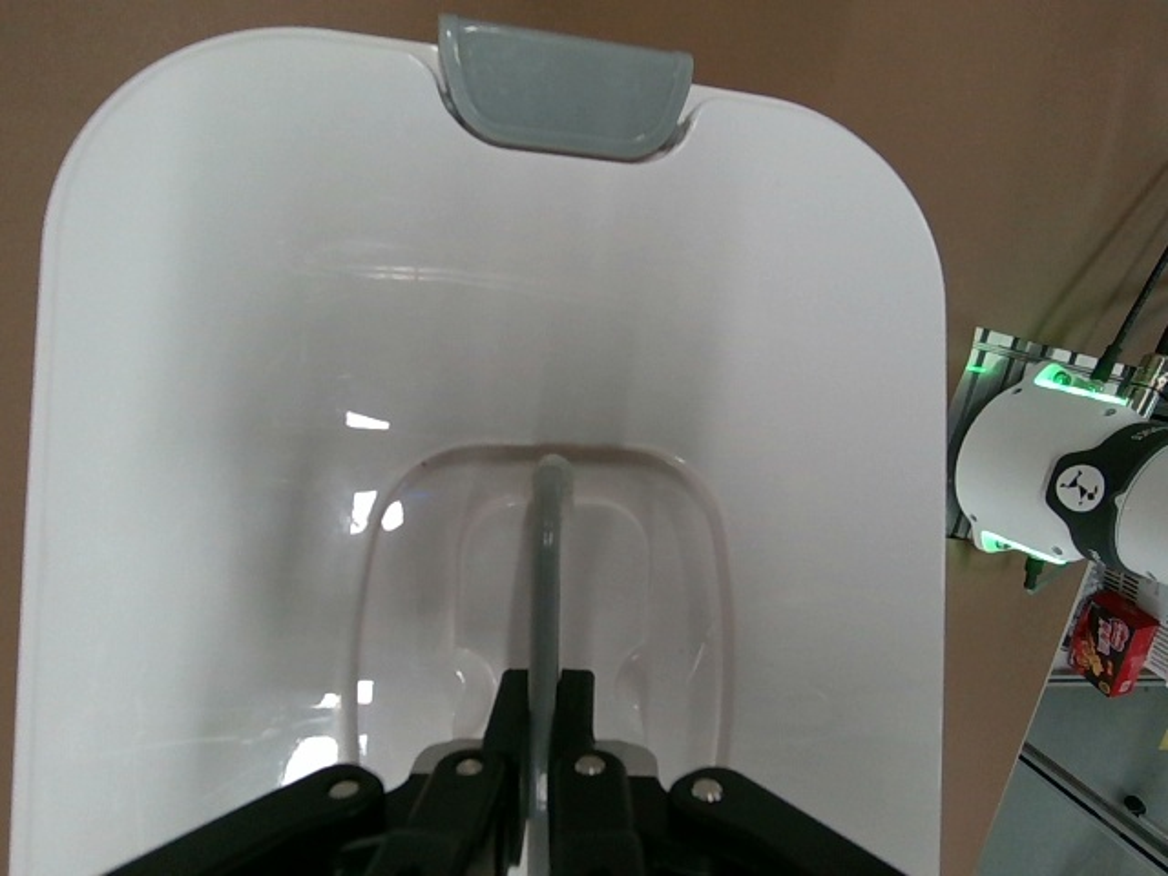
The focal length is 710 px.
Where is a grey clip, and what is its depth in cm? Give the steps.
Pixel: (530, 90)
Edges: (446, 75), (680, 113)
Apparent size = √((680 - 446)² + (113 - 75)²) = 237 px
Real size ≈ 5.5 cm
Depth = focal length · real size / apparent size = 710 · 5.5 / 237 = 16.5 cm
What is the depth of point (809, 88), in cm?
49.9
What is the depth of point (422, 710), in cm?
18.6
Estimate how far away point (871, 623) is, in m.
0.195
